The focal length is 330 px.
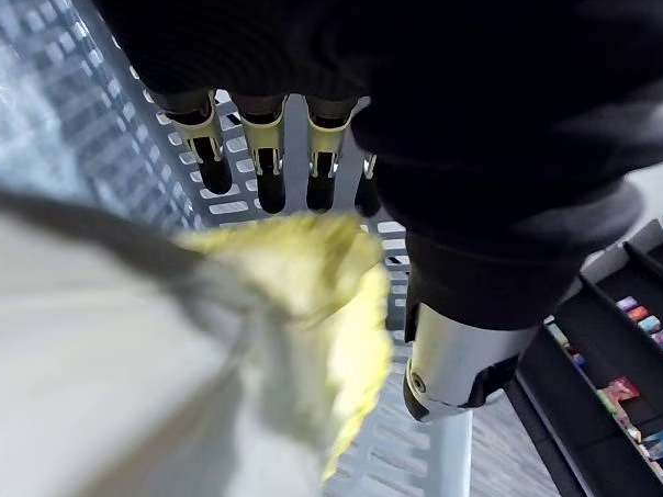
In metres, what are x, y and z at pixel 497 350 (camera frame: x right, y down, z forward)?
(0.043, 0.026, 0.085)

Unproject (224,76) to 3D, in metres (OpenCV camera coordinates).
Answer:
(-0.023, -0.037, 0.072)

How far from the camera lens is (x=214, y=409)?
0.12m

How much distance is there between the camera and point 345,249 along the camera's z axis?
6.57 inches

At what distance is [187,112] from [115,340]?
0.09 m

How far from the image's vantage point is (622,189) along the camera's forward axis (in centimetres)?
6.1

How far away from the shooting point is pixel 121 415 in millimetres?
110

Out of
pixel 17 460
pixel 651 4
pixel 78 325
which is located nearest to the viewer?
pixel 651 4

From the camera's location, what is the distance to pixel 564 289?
2.96 inches

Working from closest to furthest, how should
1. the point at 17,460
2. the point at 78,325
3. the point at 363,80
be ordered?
the point at 363,80 < the point at 17,460 < the point at 78,325

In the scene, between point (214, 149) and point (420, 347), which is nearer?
point (420, 347)

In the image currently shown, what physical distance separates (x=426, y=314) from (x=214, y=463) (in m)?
0.10

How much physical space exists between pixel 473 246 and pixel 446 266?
12 mm

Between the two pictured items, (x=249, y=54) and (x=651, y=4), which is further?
(x=249, y=54)

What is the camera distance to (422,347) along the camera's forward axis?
98 millimetres

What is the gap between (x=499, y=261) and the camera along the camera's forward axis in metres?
0.07

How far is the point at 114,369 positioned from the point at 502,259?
13.1 cm

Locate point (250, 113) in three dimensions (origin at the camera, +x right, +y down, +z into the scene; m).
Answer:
(-0.031, -0.051, 0.126)

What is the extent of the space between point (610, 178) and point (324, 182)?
0.12m

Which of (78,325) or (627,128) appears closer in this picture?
(627,128)

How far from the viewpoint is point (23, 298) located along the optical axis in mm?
118

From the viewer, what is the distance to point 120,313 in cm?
13.6
